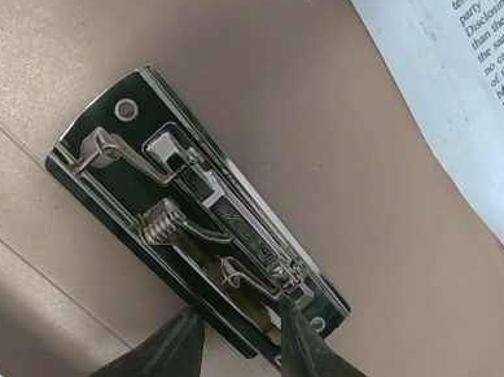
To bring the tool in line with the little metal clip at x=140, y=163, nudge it left.
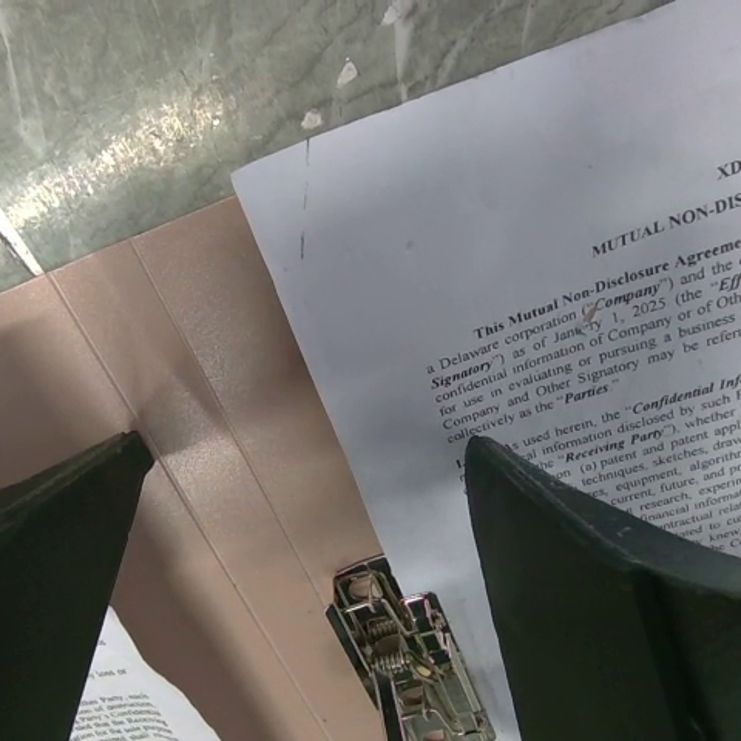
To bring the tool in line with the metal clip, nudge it right.
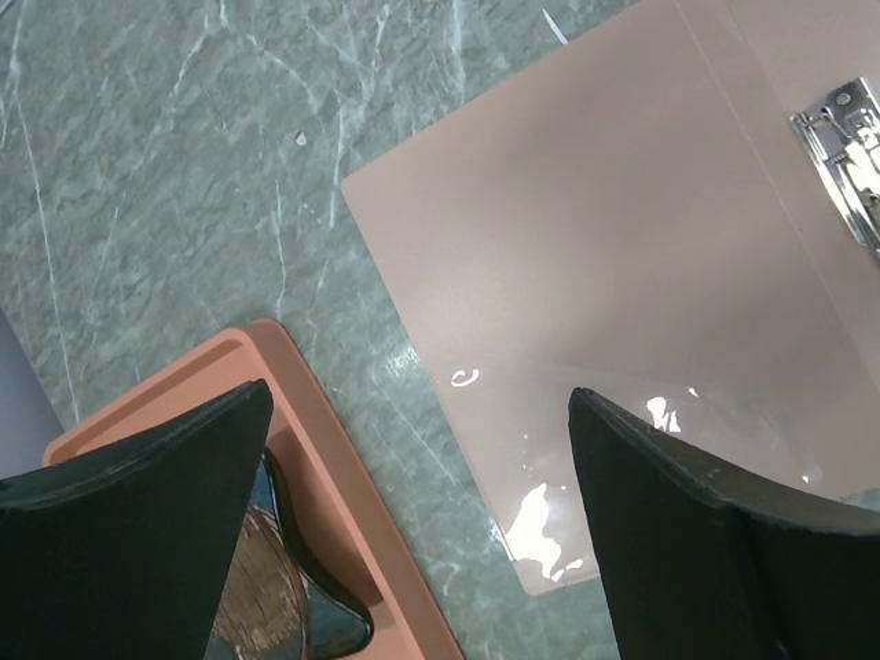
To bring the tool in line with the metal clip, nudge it right.
